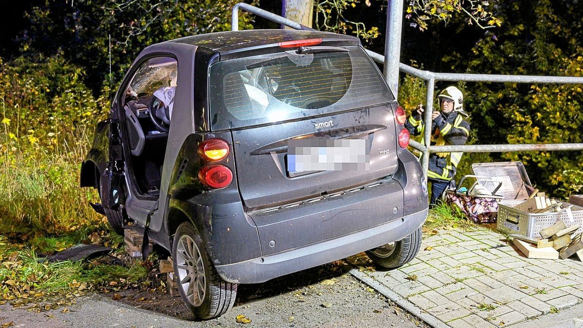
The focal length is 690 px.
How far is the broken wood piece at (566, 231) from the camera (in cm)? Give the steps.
Edges: (555, 236), (580, 225)
Real span ~ 20.9 cm
Apparent span = sqrt((580 - 555)**2 + (236 - 225)**2) = 27 px
Distance from the camera = focal length * real span / apparent span = 690 * 20.9 / 27 = 534.1 cm
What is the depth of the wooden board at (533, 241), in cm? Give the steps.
Edges: (508, 237), (553, 243)
Real span ~ 35.2 cm
Apparent span = sqrt((553 - 508)**2 + (243 - 237)**2) = 45 px
Distance from the camera = focal length * real span / apparent span = 690 * 35.2 / 45 = 539.7 cm
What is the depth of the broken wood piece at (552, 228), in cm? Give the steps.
Edges: (540, 236), (565, 223)
Real span ~ 21.7 cm
Apparent span = sqrt((565 - 540)**2 + (236 - 223)**2) = 28 px
Distance from the camera = focal length * real span / apparent span = 690 * 21.7 / 28 = 534.8 cm
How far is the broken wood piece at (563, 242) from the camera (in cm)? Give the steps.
Edges: (552, 246), (570, 237)
Real span ~ 15.7 cm
Apparent span = sqrt((570 - 552)**2 + (246 - 237)**2) = 20 px
Distance from the camera = focal length * real span / apparent span = 690 * 15.7 / 20 = 541.6 cm
